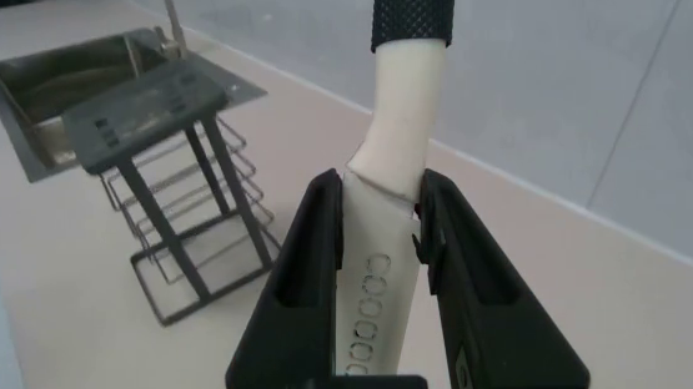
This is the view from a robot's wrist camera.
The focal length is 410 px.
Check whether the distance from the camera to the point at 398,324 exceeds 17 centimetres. no
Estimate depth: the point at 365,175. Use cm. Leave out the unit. 11.3
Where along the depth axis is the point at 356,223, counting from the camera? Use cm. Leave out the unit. 11.6
